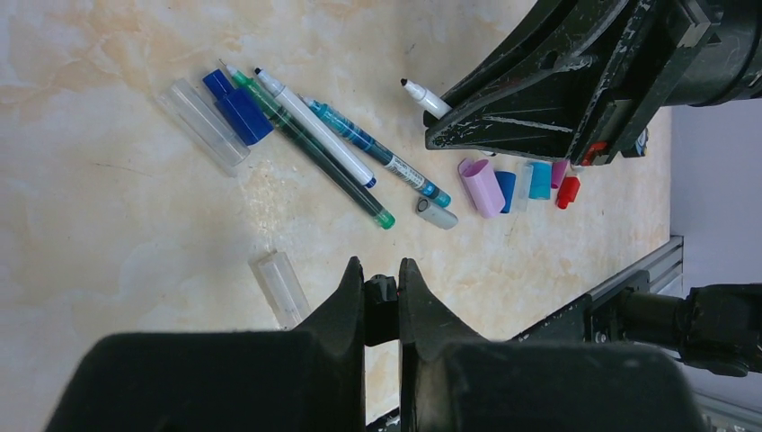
**Report the longest visible dimension of the pink cap at (477, 171). (in inches)**
1.8 in

**Depth to the red cap at (570, 186), please. (in inches)**
14.9 in

**Hey, how wide's the blue cap at (236, 105) (inches)?**
0.6 in

**how far away is the blue cap at (236, 105) from the camera in this shot
(in inches)**
6.5 in

